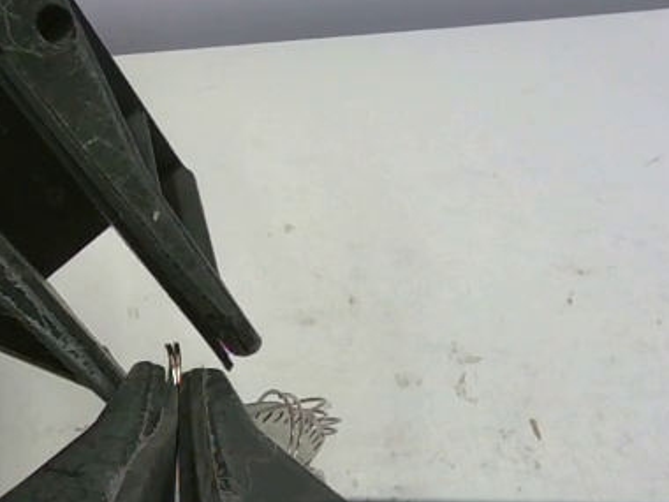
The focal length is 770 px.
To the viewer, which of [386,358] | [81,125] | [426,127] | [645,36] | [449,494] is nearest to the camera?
[81,125]

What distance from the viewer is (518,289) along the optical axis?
19.38 inches

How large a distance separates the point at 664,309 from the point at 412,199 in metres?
0.165

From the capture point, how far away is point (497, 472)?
401mm

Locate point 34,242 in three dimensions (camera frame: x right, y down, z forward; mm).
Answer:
(-69, -2, 168)

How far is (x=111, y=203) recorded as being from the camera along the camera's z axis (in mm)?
152

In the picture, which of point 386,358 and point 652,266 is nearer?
point 386,358

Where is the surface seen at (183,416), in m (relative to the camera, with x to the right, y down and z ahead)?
(-0.024, 0.026, 0.118)

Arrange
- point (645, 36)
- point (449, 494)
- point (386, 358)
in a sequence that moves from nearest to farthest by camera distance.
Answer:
point (449, 494) < point (386, 358) < point (645, 36)

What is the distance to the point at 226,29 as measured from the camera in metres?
0.702

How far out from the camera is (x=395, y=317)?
46.5 centimetres

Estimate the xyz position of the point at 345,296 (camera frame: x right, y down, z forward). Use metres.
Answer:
(0.005, 0.028, 0.474)

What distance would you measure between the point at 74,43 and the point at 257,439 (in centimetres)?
9.9

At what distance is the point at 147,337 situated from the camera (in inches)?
17.15

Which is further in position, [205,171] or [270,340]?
[205,171]

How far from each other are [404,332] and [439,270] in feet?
0.188

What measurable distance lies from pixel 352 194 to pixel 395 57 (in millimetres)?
178

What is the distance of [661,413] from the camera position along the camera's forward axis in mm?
438

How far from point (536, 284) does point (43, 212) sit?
37.9 cm

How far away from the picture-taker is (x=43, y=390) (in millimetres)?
402

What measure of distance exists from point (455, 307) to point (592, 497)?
5.08 inches

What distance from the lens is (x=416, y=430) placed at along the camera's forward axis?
1.355ft

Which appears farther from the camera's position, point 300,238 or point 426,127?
point 426,127
